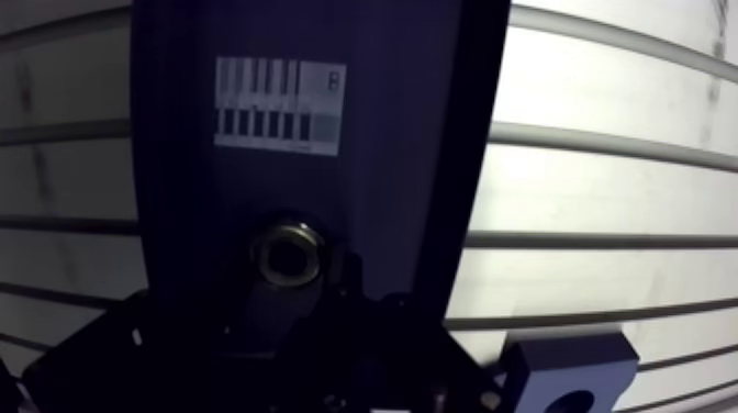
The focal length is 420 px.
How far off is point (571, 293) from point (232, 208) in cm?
17.4

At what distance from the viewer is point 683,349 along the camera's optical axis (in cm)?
23.0

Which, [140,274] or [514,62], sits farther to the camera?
[140,274]

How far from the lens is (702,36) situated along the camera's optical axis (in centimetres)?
14.2

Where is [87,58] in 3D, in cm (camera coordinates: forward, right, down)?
(14.7, -12.3, -7.1)

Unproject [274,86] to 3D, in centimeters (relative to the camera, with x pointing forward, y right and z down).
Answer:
(15.2, -3.4, -5.0)

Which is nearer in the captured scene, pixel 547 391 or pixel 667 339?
pixel 547 391

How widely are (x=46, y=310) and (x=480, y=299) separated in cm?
26.2

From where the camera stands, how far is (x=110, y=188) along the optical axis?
0.174 meters

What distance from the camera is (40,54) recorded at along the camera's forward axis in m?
0.144

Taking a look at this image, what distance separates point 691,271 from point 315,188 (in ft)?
0.744

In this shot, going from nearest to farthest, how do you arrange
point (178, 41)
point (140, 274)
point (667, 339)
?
point (178, 41)
point (140, 274)
point (667, 339)

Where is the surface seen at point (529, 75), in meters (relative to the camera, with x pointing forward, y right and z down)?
(0.155, 0.067, -0.058)

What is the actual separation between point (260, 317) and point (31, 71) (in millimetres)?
171

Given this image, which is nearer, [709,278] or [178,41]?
[178,41]

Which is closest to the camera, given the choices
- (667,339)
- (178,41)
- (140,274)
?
(178,41)

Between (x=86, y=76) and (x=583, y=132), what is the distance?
0.225m

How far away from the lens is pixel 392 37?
145 millimetres

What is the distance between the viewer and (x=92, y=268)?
194 millimetres

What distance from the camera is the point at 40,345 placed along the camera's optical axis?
0.225 meters

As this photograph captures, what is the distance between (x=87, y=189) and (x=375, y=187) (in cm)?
14.0

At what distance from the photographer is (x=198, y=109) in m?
0.154

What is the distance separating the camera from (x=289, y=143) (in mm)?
161
